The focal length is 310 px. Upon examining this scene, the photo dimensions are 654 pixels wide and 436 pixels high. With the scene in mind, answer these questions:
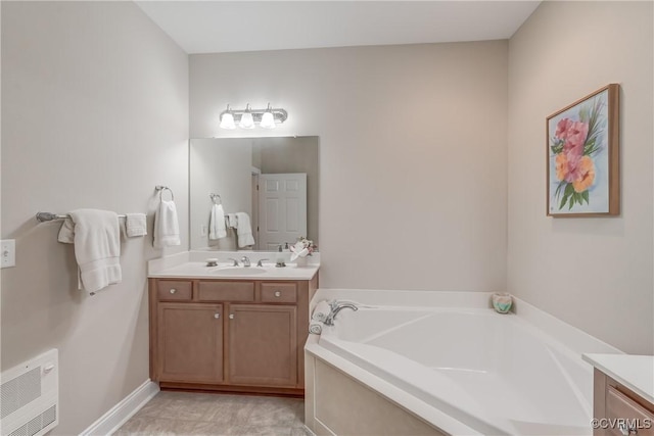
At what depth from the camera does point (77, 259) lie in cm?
153

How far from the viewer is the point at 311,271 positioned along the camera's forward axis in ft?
7.95

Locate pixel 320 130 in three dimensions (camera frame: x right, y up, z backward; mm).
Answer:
(-56, 743, -2654)

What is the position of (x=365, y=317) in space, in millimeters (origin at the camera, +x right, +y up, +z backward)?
(297, -767, -2430)

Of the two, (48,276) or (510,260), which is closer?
(48,276)

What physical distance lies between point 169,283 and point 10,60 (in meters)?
1.49

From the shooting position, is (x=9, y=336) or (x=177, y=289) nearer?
(x=9, y=336)

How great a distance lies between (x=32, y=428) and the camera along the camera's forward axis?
1.37 m

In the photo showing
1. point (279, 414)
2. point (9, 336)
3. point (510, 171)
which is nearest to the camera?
point (9, 336)

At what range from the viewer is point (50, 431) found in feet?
4.93

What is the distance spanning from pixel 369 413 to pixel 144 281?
1.73 meters

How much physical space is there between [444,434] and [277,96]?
2.55 m

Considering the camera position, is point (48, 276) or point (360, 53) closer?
point (48, 276)

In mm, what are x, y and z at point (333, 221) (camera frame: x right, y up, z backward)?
(56, -26, -2664)

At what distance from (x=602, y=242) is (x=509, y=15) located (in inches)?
65.8

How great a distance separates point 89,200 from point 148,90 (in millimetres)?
962

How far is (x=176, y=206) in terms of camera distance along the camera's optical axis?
8.52 feet

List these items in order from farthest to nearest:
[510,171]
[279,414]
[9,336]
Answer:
[510,171] → [279,414] → [9,336]

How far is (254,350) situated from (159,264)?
3.18ft

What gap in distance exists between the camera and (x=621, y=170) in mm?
1418

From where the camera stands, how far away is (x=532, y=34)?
2.15m

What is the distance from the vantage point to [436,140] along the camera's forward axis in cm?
255

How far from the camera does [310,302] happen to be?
7.36 ft
